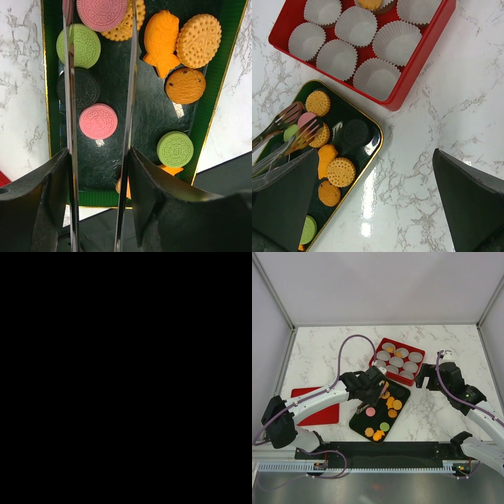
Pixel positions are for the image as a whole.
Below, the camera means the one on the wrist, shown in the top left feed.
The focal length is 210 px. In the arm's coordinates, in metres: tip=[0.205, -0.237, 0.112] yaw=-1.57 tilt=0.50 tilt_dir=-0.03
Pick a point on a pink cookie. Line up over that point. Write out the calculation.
Pink cookie: pixel (100, 12)
Spot straight below the gripper: (97, 113)
Gap right in the picture ≈ 0.004 m
Gap up in the picture ≈ 0.099 m
Picture right, in the arm's axes = (cos(yaw), sin(yaw)) = (cos(-1.57), sin(-1.57)) = (0.001, -1.000)
Picture up, in the arm's axes = (-sin(yaw), cos(yaw)) = (1.000, 0.001)
Move = gap right × picture right + gap up × picture up = 0.004 × (0.001, -1.000) + 0.099 × (1.000, 0.001) = (0.099, -0.004) m
Target = tip + move = (0.205, -0.237) + (0.099, -0.004) = (0.304, -0.241) m
Length of the move = √(0.099² + (-0.004)²) = 0.099 m
Lined up before moving (within 0.02 m)? 0.099 ≥ 0.02, so no
